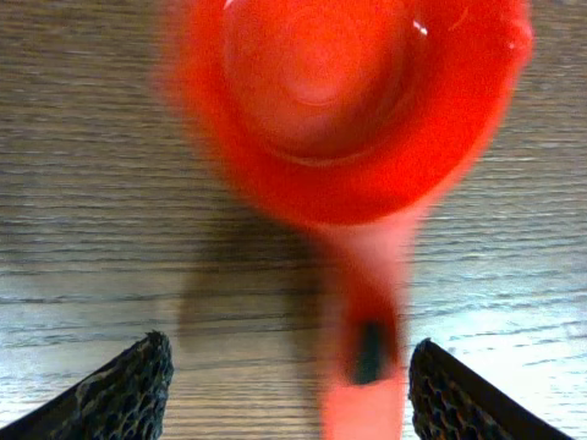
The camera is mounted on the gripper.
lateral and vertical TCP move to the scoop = Right: 1.2 centimeters, up: 5.8 centimeters.
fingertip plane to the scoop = 2.7 centimeters.
